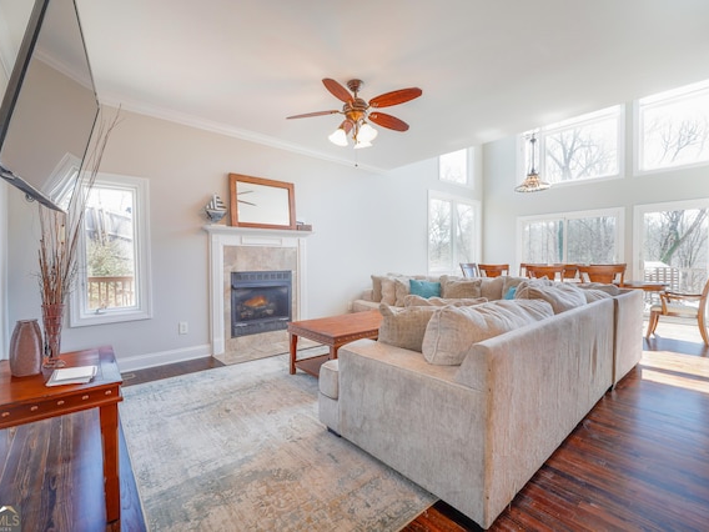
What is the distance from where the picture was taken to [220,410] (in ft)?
7.91

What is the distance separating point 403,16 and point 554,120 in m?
2.55

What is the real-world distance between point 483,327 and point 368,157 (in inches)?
159

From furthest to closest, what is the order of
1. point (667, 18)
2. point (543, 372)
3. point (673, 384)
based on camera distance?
point (673, 384) > point (667, 18) > point (543, 372)

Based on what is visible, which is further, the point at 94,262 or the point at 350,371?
the point at 94,262

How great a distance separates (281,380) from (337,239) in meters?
2.61

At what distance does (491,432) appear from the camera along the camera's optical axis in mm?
1304

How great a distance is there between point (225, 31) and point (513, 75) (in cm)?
235

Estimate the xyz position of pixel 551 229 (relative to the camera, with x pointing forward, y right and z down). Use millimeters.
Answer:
(6974, 4081, -773)

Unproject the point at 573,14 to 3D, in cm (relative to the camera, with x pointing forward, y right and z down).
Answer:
(215, 140, -162)

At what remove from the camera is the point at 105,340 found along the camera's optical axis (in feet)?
10.0

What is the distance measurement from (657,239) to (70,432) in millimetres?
8106

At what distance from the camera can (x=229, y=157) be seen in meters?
3.87

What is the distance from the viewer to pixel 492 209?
7.78 m

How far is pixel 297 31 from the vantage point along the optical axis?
2.23 metres

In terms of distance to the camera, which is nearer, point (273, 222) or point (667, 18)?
point (667, 18)

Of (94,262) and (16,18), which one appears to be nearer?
(16,18)

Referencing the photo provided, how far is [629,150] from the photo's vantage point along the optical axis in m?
5.98

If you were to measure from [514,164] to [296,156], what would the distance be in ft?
17.3

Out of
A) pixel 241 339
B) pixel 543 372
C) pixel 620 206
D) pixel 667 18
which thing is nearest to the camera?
pixel 543 372

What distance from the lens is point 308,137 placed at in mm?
4202

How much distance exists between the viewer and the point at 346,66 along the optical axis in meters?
2.65

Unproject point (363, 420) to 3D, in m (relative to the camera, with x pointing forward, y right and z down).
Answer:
(1.81, 0.05, 0.86)
